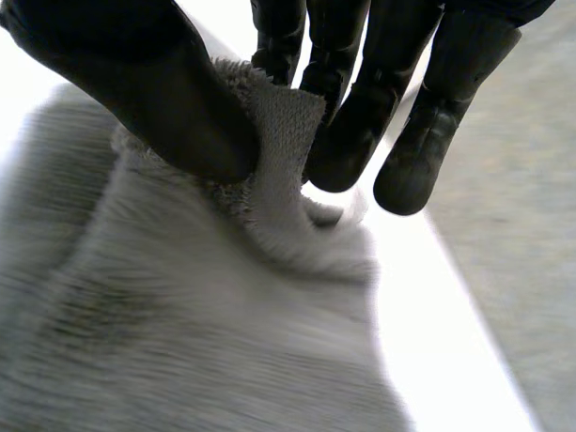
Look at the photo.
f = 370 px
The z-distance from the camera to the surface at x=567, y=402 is 48.3cm.
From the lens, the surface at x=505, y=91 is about 68.5cm away.
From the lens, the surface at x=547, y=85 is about 63.8cm away.
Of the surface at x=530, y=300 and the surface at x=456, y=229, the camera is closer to the surface at x=530, y=300.
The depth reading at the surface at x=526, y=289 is 55.6cm.
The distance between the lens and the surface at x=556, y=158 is 58.9cm.
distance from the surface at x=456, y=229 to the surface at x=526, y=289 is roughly 14.9cm
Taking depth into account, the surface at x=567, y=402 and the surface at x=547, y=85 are 50.2cm apart.
